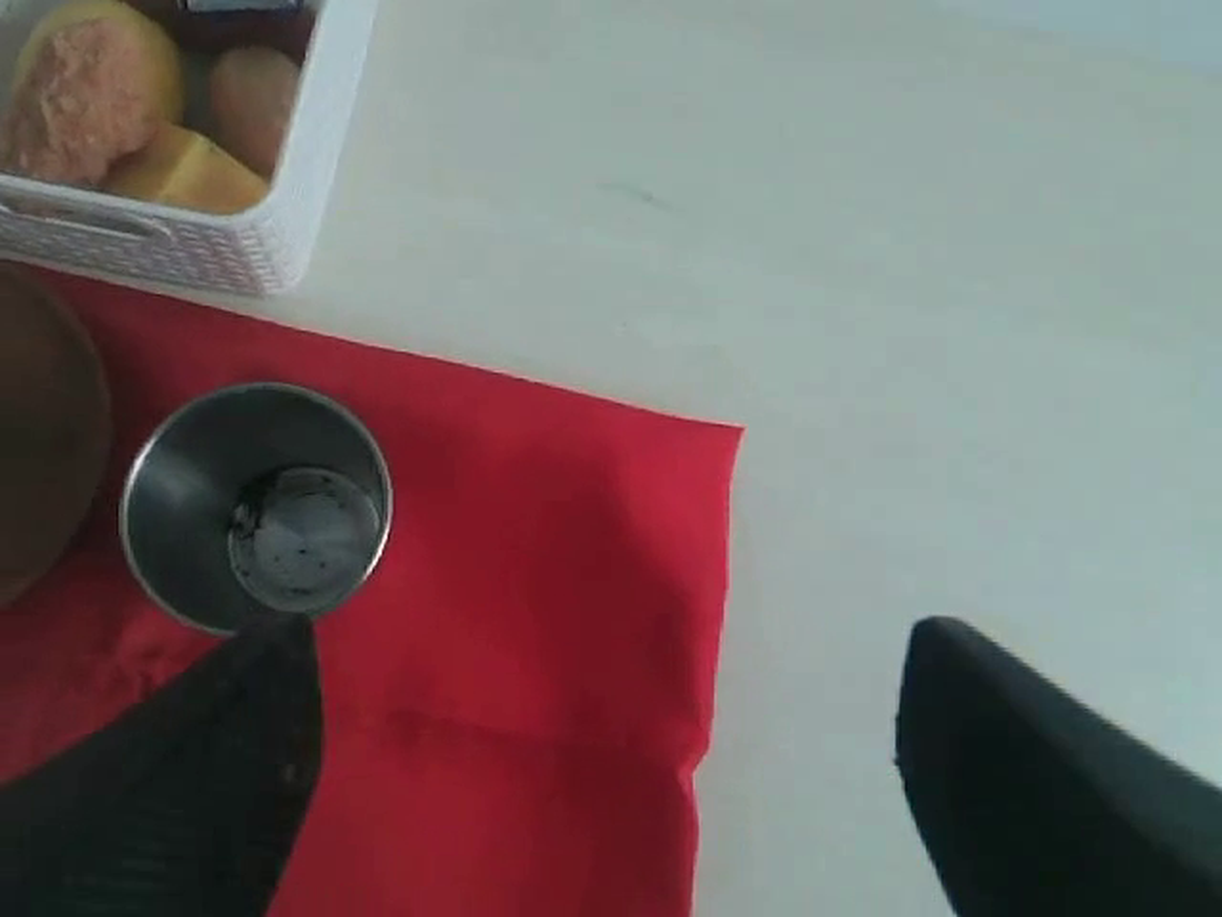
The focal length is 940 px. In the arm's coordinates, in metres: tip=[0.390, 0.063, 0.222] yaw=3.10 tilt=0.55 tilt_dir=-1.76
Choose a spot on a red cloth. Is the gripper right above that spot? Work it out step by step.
Red cloth: at (520, 663)
Where the gripper would land: (539, 625)
Offset right in the picture ~ -0.006 m
Offset up in the picture ~ -0.014 m
Picture right, in the arm's axes = (cos(yaw), sin(yaw)) = (cos(3.10), sin(3.10)) = (-0.999, 0.042)
Picture up, in the arm's axes = (-sin(yaw), cos(yaw)) = (-0.042, -0.999)
Move = offset right * picture right + offset up * picture up = -0.006 * (-0.999, 0.042) + (-0.014) * (-0.042, -0.999) = (0.007, 0.014) m
Target = tip + move = (0.390, 0.063) + (0.007, 0.014) = (0.397, 0.077) m
Distance to move = sqrt(0.007**2 + 0.014**2) = 0.016 m
Lined up (within 0.02 m)? 0.016 < 0.02, so yes
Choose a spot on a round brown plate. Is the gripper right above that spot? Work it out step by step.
Round brown plate: at (52, 377)
Where the gripper would land: (539, 625)
Offset right in the picture ~ -0.182 m
Offset up in the picture ~ 0.087 m
Picture right, in the arm's axes = (cos(yaw), sin(yaw)) = (cos(3.10), sin(3.10)) = (-0.999, 0.042)
Picture up, in the arm's axes = (-sin(yaw), cos(yaw)) = (-0.042, -0.999)
Move = offset right * picture right + offset up * picture up = -0.182 * (-0.999, 0.042) + 0.087 * (-0.042, -0.999) = (0.178, -0.095) m
Target = tip + move = (0.390, 0.063) + (0.178, -0.095) = (0.568, -0.032) m
Distance to move = sqrt(0.178**2 + (-0.095)**2) = 0.202 m
Lined up (within 0.02 m)? 0.202 >= 0.02, so no
